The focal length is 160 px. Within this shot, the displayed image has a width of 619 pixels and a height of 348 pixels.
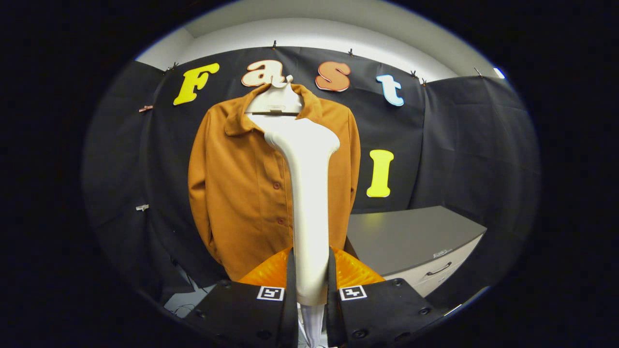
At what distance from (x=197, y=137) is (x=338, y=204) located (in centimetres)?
41.2

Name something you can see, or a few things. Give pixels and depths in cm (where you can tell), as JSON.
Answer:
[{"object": "grey-topped cabinet", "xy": [411, 237], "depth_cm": 35.2}, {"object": "orange-brown buttoned shirt", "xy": [237, 193], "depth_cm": 33.9}, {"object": "white hanger", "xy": [274, 102]}, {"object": "white garment steamer", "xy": [309, 193], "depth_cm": 12.2}]

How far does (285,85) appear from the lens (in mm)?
341

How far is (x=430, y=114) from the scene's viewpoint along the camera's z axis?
78.4 centimetres

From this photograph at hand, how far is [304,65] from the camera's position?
665mm

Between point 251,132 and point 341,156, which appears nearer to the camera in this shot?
point 251,132

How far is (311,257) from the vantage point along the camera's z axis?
107 mm

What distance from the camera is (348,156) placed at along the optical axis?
1.217 ft

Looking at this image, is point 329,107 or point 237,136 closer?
point 237,136

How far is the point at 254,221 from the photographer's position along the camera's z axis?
1.161ft

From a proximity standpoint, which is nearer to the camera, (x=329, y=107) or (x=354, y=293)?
(x=354, y=293)

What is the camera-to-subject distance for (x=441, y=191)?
0.769 m

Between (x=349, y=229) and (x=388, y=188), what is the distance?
584 millimetres

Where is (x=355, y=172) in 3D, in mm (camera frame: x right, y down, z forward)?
(103, -23, 379)

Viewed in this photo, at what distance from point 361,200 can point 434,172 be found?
1.812 feet

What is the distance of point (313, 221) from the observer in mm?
117

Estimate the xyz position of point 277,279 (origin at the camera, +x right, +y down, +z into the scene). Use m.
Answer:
(-0.024, 0.074, 0.083)

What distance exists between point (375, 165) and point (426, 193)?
1.473 feet
